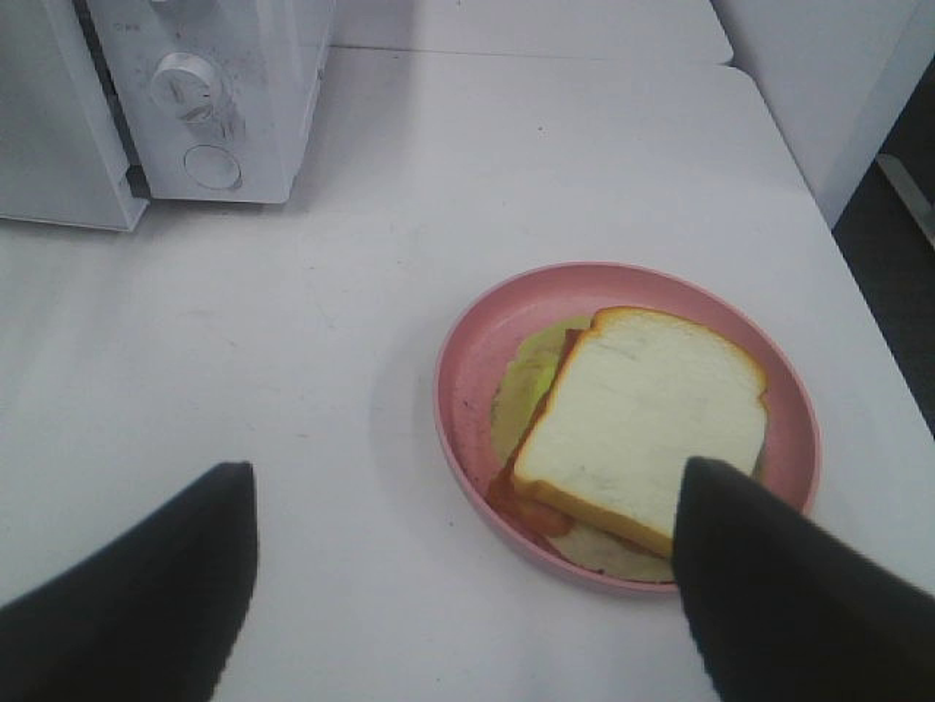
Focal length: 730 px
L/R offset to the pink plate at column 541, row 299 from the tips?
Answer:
Right: 5.4 cm
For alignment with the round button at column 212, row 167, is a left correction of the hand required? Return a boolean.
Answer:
True
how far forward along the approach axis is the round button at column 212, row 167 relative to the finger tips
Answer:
39.2 cm
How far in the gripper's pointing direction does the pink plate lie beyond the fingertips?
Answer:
33.3 cm
